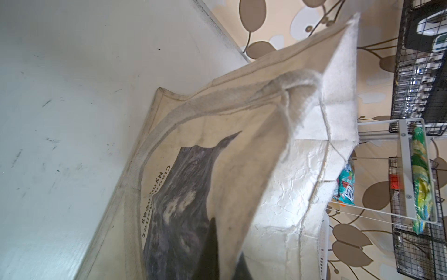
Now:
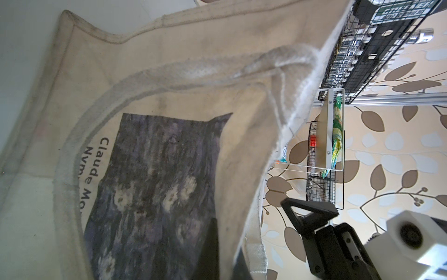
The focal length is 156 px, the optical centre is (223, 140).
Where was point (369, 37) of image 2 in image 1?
[439, 63]
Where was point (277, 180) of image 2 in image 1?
[348, 229]
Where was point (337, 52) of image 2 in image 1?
[396, 82]
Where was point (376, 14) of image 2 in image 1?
[437, 43]
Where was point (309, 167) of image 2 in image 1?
[393, 216]
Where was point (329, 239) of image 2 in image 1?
moved
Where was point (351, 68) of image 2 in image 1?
[426, 95]
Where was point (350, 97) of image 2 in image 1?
[440, 128]
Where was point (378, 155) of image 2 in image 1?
out of view
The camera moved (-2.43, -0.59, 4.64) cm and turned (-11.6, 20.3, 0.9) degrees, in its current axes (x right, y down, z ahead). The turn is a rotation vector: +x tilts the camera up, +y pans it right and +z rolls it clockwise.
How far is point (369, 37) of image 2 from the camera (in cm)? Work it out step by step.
In image 1: (439, 63)
Lens distortion: small, but non-square pixels can throw off triangulation
Depth by eye ~ 28.8 cm
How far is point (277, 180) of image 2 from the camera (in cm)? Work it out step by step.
In image 1: (348, 229)
Lens distortion: small, but non-square pixels can throw off triangulation
Depth by eye ~ 88.2 cm
